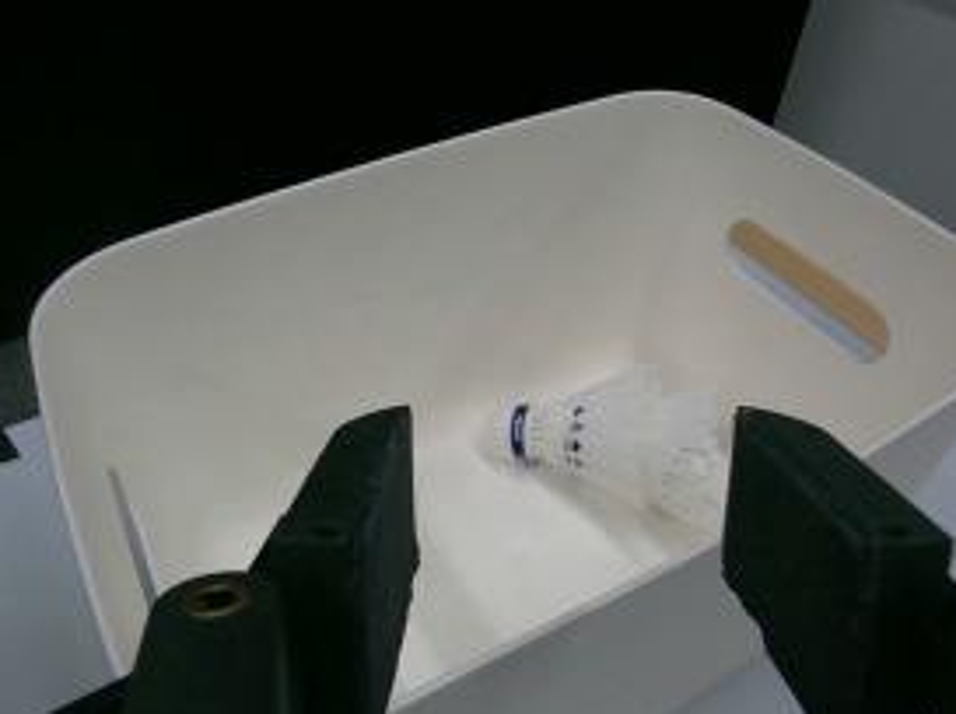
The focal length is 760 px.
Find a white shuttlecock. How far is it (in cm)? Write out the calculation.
Position in the image: (628, 435)
Edges: (599, 486), (639, 370)
Size in the image = √((639 − 599)² + (486 − 370)²) = 123 px
True size ≈ 5.7 cm
Depth = focal length × true size / size in the image = 760 × 5.7 / 123 = 35.2 cm
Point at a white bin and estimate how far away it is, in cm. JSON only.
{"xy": [474, 271], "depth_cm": 32.2}
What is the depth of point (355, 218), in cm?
27.5
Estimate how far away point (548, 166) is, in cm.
30.5
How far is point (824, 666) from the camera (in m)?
0.076
